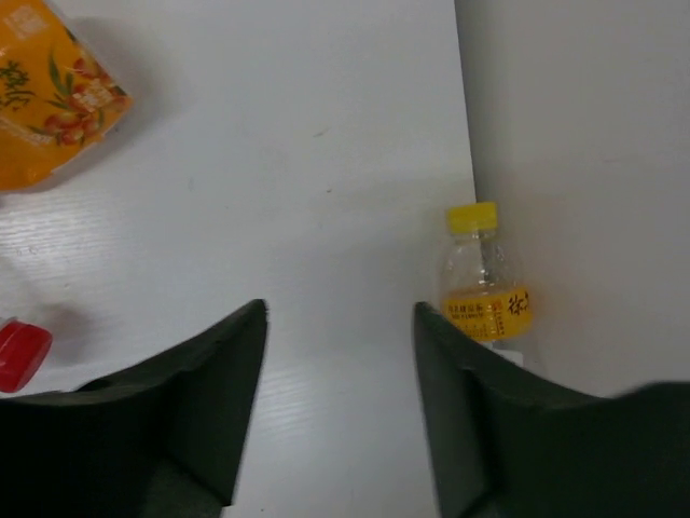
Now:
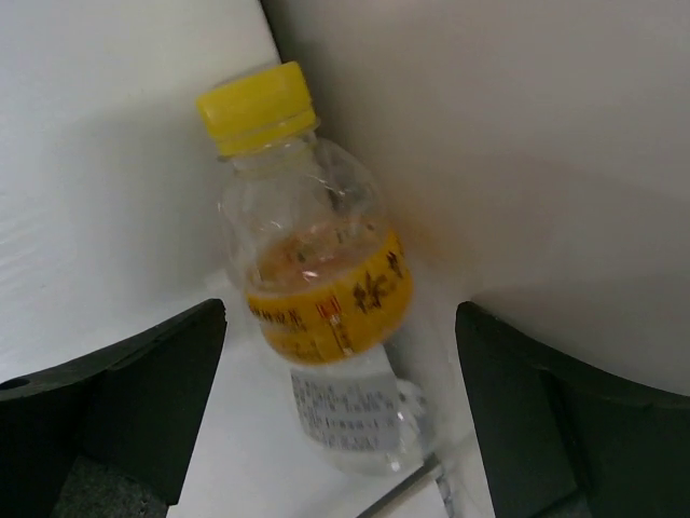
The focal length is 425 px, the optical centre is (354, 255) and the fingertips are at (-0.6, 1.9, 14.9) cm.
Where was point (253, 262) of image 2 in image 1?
[456, 280]
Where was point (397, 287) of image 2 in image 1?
[527, 309]
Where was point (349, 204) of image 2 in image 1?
[509, 265]
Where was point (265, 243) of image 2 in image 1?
[463, 273]
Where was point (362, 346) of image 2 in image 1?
[509, 333]
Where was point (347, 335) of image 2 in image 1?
[502, 323]
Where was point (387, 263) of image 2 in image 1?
[525, 295]
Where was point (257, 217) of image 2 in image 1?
[461, 261]
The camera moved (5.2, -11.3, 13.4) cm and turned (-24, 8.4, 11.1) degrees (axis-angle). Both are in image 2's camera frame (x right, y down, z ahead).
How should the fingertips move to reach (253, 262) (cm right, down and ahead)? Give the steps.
Match in image 1: (456, 280)
Lens distortion: small
Without the rotation = (456, 280) rotated by (24, -8.4, -11.1) degrees = (381, 82)
Shift in y = 82 - 262 = -180 px
Pixels from centre = 82 - 255 = -173 px
Depth = (focal length * move down - pixels from centre * move ahead) / shift = (425 * (-11.3) - (-173) * 13.4) / (-180) = (-4802.5 - (-2318.2)) / (-180) = -2484.3 / (-180) = 13.8 cm
Right of the camera = (x - centre x) * depth / focal length = (253 - 354) * 13.8 / 425 = -3.3 cm
Down from the camera = (y - centre y) * depth / focal length = (262 - 255) * 13.8 / 425 = 0.2 cm
Offset = (right, down, depth) - fingertips = (-3.3, 0.2, 13.8) - (-0.6, 1.9, 14.9) = (-2.7, -1.7, -1.1) cm
Between the fingers? no
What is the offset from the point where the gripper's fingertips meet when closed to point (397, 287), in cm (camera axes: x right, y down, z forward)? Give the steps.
Match in image 1: (527, 309)
Lens distortion: small
Without the rotation = (527, 309) rotated by (24, -8.4, -11.1) degrees = (454, 100)
Shift in y = 100 - 287 = -187 px
Pixels from centre = 100 - 255 = -155 px
Depth = (focal length * move down - pixels from centre * move ahead) / shift = (425 * (-11.3) - (-155) * 13.4) / (-187) = (-4802.5 - (-2077)) / (-187) = -2725.5 / (-187) = 14.6 cm
Right of the camera = (x - centre x) * depth / focal length = (397 - 354) * 14.6 / 425 = 1.5 cm
Down from the camera = (y - centre y) * depth / focal length = (287 - 255) * 14.6 / 425 = 1.1 cm
Offset = (right, down, depth) - fingertips = (1.5, 1.1, 14.6) - (-0.6, 1.9, 14.9) = (2.1, -0.8, -0.3) cm
Between the fingers? maybe
